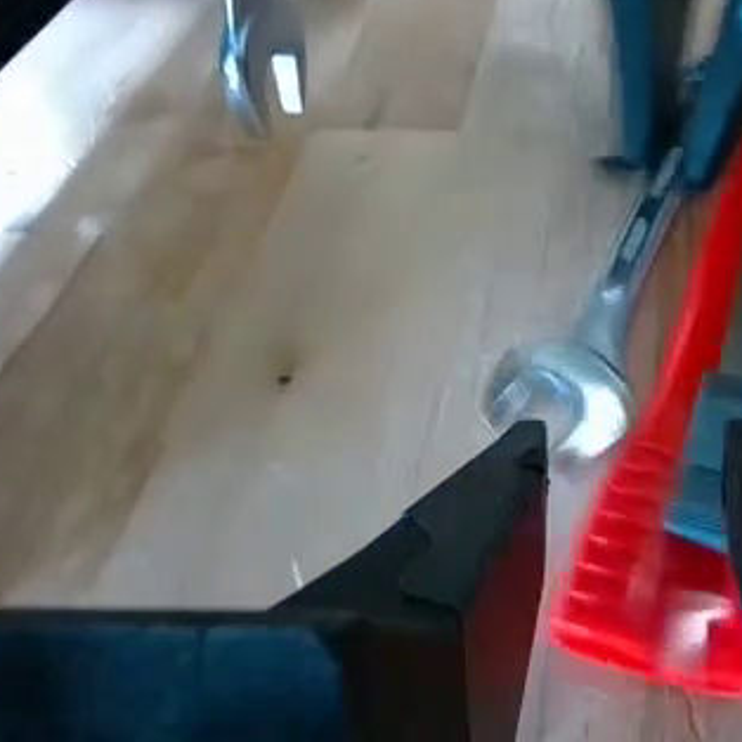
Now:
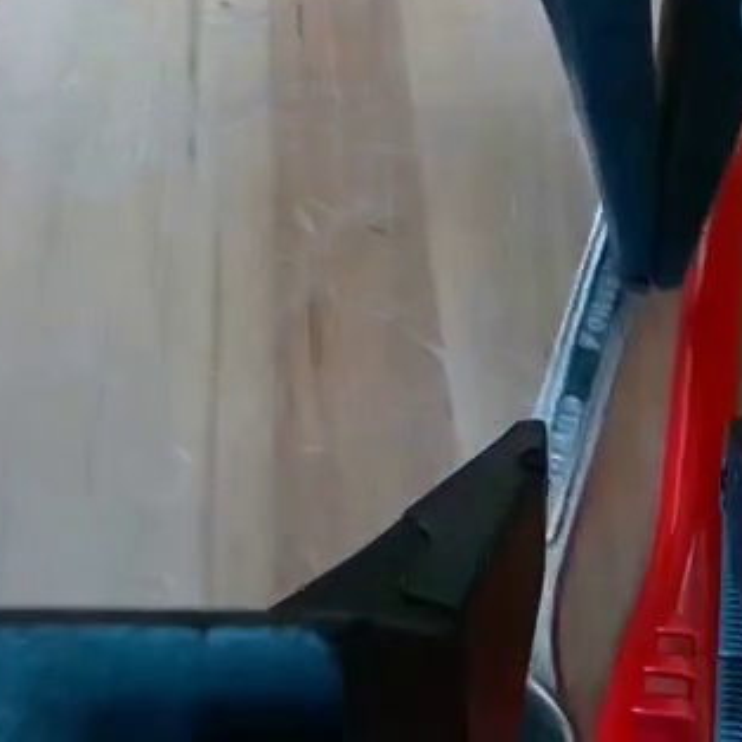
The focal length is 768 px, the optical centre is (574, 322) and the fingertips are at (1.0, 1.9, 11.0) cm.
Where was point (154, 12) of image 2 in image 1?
[585, 32]
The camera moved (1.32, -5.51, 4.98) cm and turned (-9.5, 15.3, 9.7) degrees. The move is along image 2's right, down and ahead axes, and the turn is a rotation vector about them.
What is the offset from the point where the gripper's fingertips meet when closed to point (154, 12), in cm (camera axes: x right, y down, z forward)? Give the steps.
Same point in image 1: (585, 32)
Lens distortion: small
With the camera's turn undone = (585, 32) rotated by (9.5, -15.3, -9.7) degrees = (300, -120)
Shift in x = 300 - 154 = 146 px
Pixels from centre = 300 - 574 = -274 px
Depth = (focal length · move right - pixels from centre · move ahead) / shift = (768 · 1.32 - (-274) · 4.98) / 146 = (1013.76 - (-1364.52)) / 146 = 2378.28 / 146 = 16.3 cm
Right of the camera ≈ -9.1 cm
Down from the camera ≈ -6.6 cm
Offset = (right, down, depth) - fingertips = (-9.1, -6.6, 16.3) - (1.0, 1.9, 11.0) = (-10.1, -8.5, 5.3) cm
Would closing now pinch that exact spot? no
